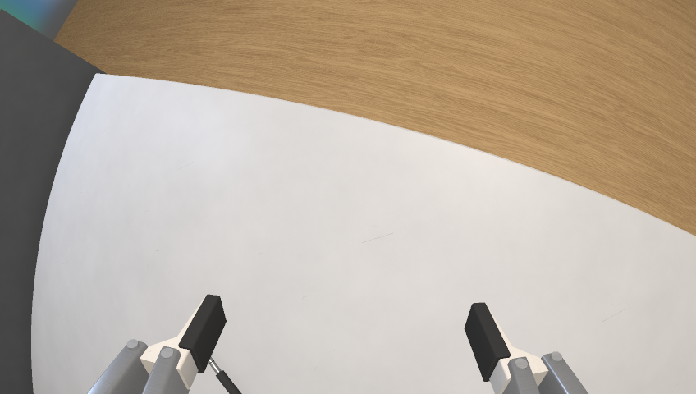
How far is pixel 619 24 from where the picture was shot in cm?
88.3

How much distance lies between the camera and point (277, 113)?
298mm

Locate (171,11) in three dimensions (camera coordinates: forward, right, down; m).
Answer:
(1.559, -1.136, -1.194)

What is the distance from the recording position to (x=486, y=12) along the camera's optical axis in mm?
1043

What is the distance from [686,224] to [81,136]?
5.840 feet

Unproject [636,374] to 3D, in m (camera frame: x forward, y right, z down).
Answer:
(0.167, 0.262, 0.162)

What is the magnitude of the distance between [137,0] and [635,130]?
3.187m

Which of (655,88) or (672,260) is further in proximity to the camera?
(655,88)

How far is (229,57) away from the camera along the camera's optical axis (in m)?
1.306

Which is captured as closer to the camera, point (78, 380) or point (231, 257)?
point (231, 257)

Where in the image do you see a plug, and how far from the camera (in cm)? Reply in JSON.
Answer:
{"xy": [224, 378], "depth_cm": 25.2}

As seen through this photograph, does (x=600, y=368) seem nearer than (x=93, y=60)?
Yes

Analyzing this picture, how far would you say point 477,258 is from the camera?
230mm

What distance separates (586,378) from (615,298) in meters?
0.074

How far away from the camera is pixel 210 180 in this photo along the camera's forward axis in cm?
30.4

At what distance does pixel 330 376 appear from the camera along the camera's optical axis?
239 millimetres

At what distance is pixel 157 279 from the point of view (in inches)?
11.84

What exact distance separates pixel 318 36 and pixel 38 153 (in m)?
1.112
